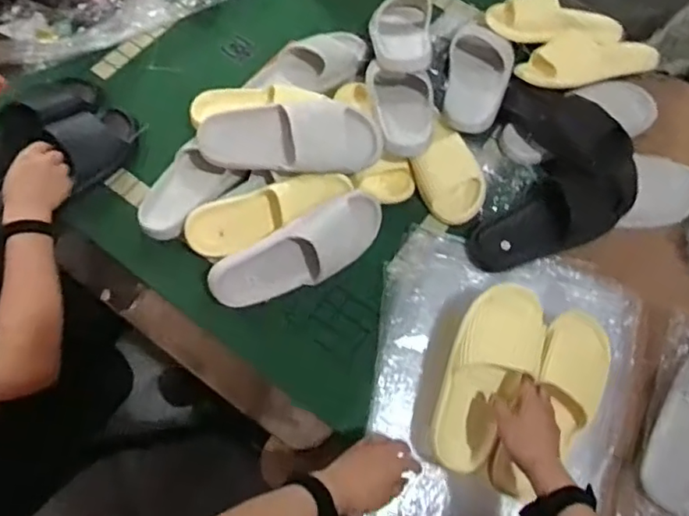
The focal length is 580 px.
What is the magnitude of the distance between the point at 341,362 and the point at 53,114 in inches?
22.81

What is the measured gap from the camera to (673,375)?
0.741 metres

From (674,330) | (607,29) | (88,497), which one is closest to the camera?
(674,330)

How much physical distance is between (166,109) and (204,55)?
12.1 cm

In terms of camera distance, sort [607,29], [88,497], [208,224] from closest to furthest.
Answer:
1. [208,224]
2. [607,29]
3. [88,497]

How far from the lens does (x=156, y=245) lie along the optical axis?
0.932 metres

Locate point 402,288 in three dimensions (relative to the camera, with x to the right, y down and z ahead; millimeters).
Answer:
(85, 45, 849)

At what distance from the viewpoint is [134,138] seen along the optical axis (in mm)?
953

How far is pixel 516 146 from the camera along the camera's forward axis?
2.945 feet

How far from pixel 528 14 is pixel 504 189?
30.8 cm

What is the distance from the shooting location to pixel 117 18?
106.3cm

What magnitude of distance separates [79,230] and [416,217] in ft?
1.712

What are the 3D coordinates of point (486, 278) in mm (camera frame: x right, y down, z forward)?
(209, 30, 845)

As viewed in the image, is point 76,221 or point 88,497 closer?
point 76,221

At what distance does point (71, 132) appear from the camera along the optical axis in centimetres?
92.9

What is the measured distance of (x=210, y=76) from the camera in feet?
3.439

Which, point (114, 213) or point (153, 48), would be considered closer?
point (114, 213)

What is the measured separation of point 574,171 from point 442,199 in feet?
0.712

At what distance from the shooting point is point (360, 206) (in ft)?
2.707

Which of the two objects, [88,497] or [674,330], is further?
[88,497]

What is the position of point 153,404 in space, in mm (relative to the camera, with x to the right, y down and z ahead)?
(-452, 349, 1421)

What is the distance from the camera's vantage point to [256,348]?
0.885 metres

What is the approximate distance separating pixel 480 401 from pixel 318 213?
33.0 centimetres
